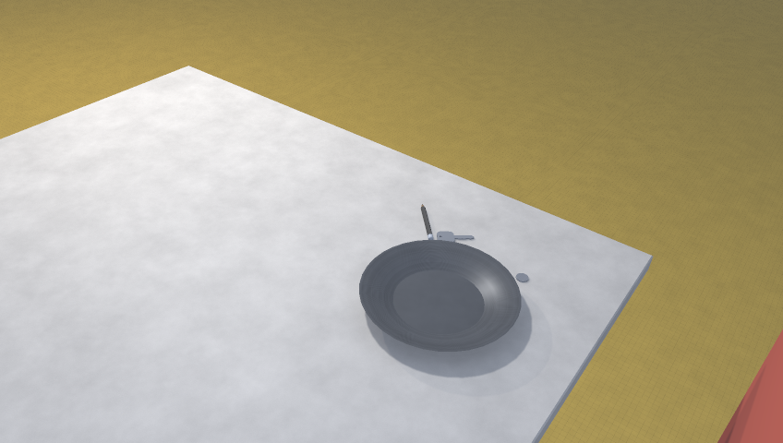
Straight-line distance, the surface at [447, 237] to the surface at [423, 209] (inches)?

3 in.

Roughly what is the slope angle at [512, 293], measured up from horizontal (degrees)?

25 degrees.

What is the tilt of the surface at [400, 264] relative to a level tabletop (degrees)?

25 degrees.

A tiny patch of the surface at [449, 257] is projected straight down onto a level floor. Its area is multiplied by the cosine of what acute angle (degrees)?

25 degrees.

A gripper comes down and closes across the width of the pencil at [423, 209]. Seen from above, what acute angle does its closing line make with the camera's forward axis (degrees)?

84 degrees.

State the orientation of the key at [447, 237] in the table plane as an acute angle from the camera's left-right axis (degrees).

2 degrees.

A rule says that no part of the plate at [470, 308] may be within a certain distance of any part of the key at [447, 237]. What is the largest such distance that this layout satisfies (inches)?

1 in.

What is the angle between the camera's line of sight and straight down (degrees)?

53 degrees.

